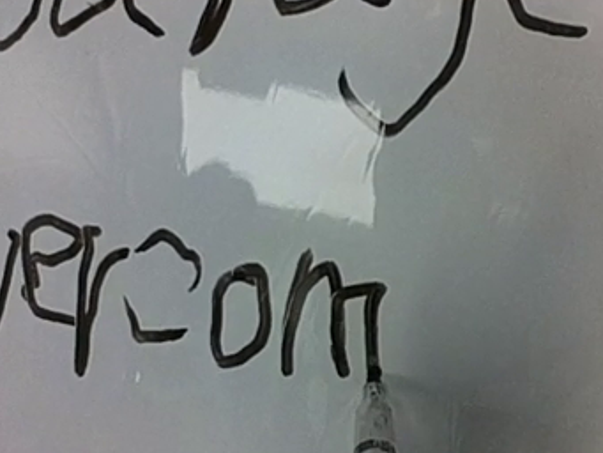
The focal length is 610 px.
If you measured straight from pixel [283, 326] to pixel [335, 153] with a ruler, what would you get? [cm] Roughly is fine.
4
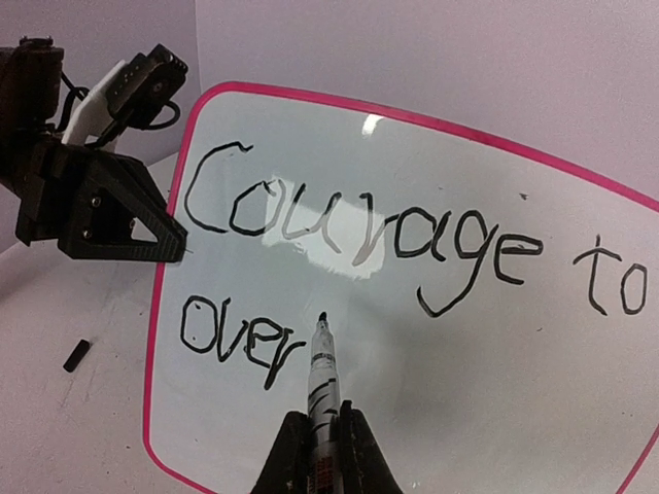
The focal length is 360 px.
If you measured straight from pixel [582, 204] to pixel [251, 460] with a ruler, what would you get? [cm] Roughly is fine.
25
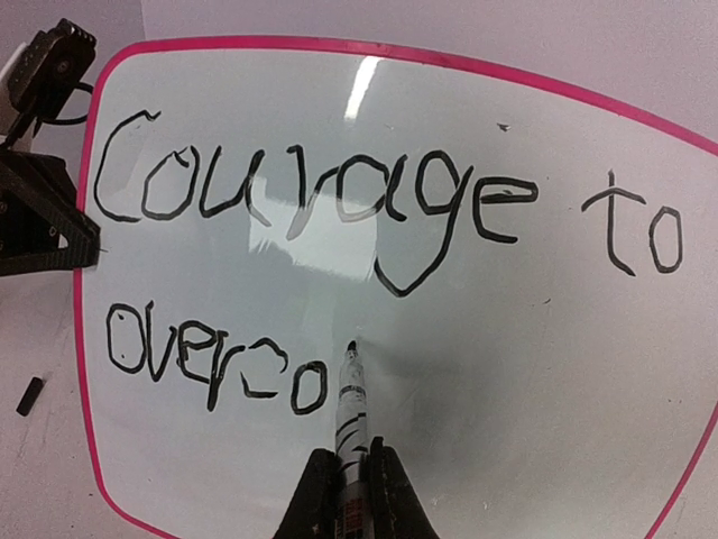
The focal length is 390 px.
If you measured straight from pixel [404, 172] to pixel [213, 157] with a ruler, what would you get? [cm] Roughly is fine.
8
